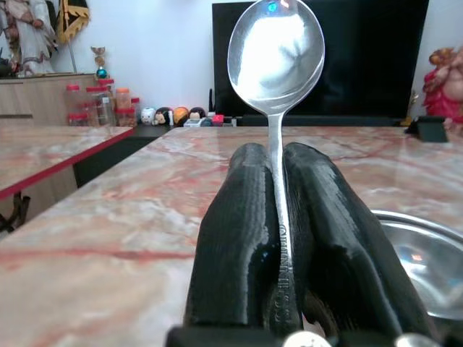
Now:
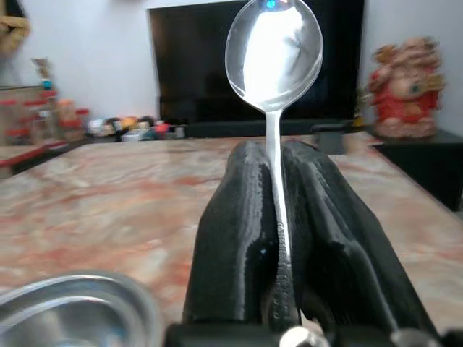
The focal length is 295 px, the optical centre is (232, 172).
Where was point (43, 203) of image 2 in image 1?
[202, 170]
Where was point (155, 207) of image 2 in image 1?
hidden
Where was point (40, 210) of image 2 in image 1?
[207, 175]
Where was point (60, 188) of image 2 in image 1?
[201, 160]
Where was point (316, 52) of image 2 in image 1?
moved
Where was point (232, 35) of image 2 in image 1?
moved
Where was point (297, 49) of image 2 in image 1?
moved
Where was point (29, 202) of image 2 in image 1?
[185, 169]
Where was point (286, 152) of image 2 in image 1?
on the gripper
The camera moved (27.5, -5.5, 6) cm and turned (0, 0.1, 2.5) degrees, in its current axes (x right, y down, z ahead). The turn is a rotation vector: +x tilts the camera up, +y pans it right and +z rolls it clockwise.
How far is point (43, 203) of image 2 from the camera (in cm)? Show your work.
Match in image 1: (202, 170)
Lens distortion: small
Without the rotation = (202, 170) rotated by (0, -0.1, -2.5) degrees = (201, 171)
Shift in x = 201 - 43 = 158 px
Pixels from centre = 201 - 232 = -31 px
Depth = (focal length * move right - pixels from centre * move ahead) / shift = (295 * 27.5 - (-31) * 6) / 158 = (8112.5 - (-186)) / 158 = 8298.5 / 158 = 52.5 cm
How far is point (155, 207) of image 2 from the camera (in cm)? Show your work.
Match in image 1: hidden, so can't triangulate
Depth ~ 47.0 cm
